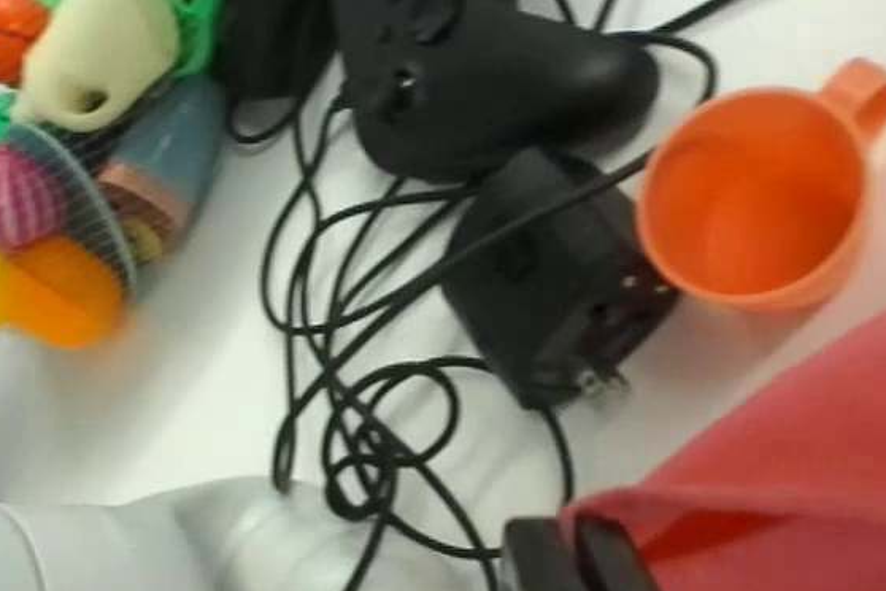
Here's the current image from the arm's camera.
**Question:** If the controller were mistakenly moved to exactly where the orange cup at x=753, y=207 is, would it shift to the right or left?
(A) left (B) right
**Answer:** B

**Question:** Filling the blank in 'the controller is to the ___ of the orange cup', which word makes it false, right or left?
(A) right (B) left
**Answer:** A

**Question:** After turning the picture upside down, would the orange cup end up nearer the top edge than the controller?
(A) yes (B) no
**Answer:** A

